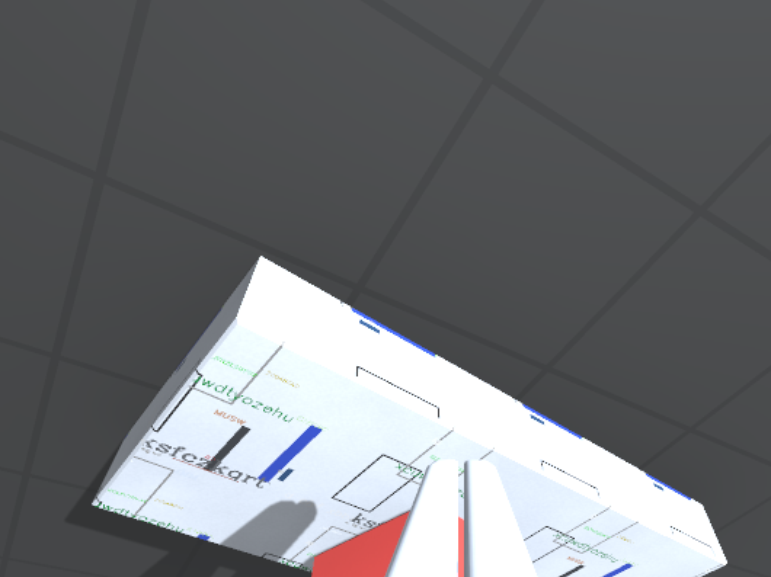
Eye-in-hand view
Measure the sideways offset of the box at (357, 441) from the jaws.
The side offset from the fingertips to the box at (357, 441) works out to 0.026 m to the left.
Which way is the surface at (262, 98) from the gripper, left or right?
In the photo, the surface at (262, 98) is found to the left of the gripper.
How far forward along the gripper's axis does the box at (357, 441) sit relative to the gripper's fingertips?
Looking down the gripper's axis, the fingertips are behind the box at (357, 441) by 0.027 m.
